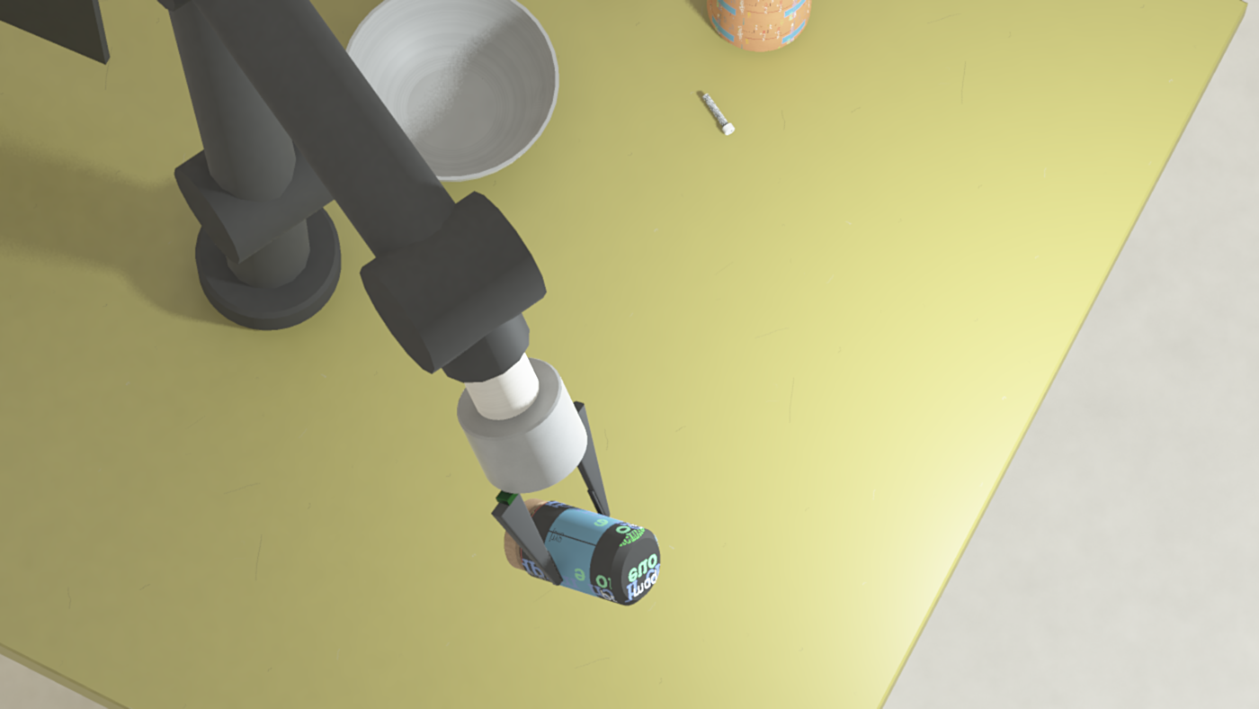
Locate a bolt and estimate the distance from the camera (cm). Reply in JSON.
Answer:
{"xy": [718, 115], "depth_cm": 433.5}

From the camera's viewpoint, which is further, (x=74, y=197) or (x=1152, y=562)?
(x=1152, y=562)

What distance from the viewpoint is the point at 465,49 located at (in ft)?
14.28

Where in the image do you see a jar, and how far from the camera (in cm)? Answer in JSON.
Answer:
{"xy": [591, 551], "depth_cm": 384.4}

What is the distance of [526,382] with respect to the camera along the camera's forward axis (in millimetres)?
3735

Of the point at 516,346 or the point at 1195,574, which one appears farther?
the point at 1195,574

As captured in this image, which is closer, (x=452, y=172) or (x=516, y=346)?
(x=516, y=346)

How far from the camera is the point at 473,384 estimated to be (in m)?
3.72

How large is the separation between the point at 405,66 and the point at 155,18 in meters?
0.22

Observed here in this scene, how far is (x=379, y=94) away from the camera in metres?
4.33

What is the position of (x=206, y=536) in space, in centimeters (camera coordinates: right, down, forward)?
(-34.9, 15.0, 420.2)

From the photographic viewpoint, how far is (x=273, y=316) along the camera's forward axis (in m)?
4.24

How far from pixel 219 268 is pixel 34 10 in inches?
10.46

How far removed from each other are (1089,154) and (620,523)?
27.07 inches

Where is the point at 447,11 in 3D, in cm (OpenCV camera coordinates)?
(-15.5, -29.2, 433.7)

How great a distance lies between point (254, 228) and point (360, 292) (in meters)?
0.21

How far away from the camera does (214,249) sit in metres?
4.26

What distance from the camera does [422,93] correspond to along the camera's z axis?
4.34m

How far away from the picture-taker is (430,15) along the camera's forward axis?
4.34 meters
